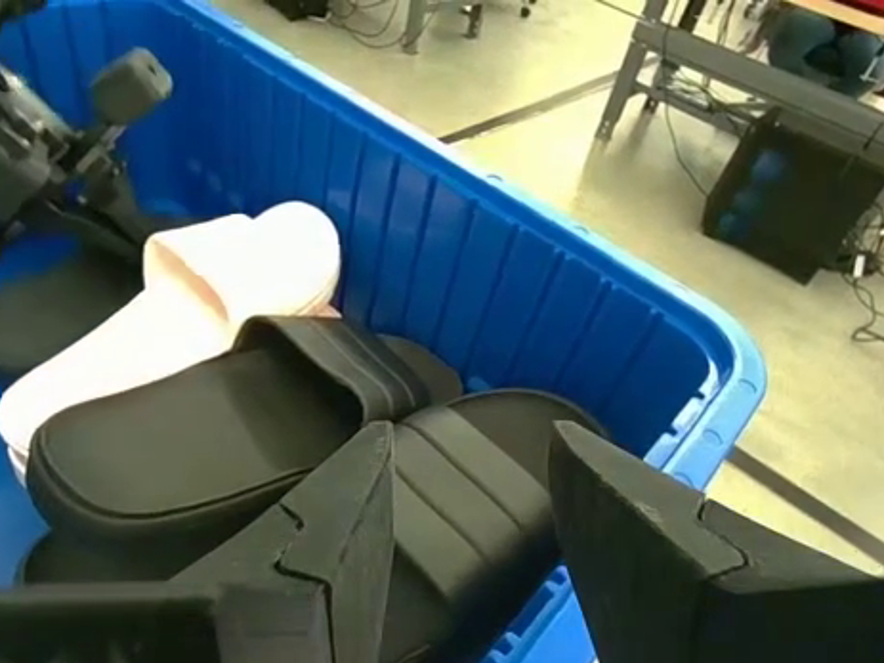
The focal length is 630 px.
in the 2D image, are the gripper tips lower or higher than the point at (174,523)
The gripper tips are higher in the 2D image.

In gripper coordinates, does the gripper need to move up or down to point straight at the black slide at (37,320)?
Go down.

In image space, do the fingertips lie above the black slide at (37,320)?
No.

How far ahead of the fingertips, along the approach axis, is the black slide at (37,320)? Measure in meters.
0.32m along the approach axis.

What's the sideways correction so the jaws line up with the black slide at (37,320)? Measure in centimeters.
Roughly 28cm left.

